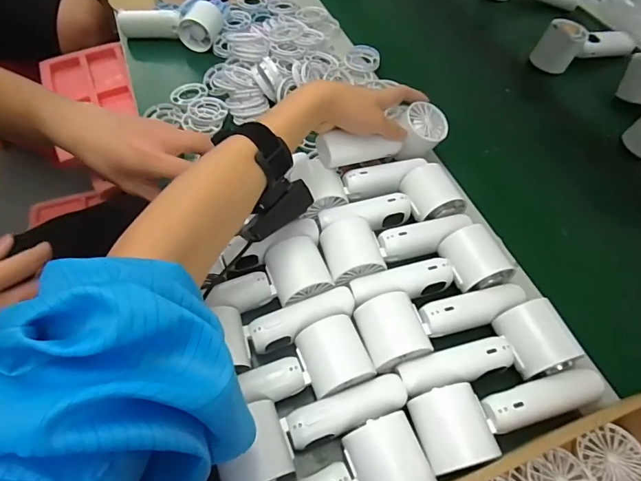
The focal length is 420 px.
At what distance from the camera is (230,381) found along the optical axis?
0.201 m

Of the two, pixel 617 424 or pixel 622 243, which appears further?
pixel 622 243

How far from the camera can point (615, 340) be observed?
0.584 m

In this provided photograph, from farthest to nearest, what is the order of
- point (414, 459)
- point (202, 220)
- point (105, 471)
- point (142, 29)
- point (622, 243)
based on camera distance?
point (142, 29)
point (622, 243)
point (414, 459)
point (202, 220)
point (105, 471)

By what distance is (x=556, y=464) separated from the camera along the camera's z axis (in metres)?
0.351

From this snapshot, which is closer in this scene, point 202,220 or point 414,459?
point 202,220

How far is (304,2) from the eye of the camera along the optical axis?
27.94 inches

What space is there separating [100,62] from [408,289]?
934 mm

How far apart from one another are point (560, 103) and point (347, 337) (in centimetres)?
49.0

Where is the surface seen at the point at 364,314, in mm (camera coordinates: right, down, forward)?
(39, 65, 383)

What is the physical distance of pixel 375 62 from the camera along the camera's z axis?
61.7cm

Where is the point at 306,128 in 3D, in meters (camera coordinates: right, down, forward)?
(-0.014, -0.105, 0.388)

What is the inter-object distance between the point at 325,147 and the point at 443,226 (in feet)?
0.477

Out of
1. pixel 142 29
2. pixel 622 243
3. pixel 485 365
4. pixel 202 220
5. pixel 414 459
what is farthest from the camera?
pixel 142 29

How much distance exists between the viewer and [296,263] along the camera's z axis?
15.75 inches

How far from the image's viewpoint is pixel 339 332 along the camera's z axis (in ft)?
1.201

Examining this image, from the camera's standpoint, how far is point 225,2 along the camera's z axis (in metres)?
0.681

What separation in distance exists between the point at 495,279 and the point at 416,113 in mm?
204

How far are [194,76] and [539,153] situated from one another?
0.534 meters

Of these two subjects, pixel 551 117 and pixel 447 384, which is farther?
pixel 551 117

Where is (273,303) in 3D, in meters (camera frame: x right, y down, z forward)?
(-0.046, 0.060, 0.407)

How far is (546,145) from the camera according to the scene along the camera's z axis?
627mm

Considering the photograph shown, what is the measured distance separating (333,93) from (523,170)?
39.9cm
